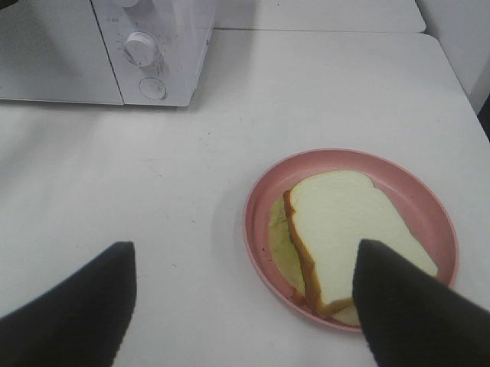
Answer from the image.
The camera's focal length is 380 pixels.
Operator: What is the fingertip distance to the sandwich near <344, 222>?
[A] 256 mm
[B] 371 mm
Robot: [A]
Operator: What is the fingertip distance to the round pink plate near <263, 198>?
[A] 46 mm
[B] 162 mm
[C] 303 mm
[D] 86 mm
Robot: [C]
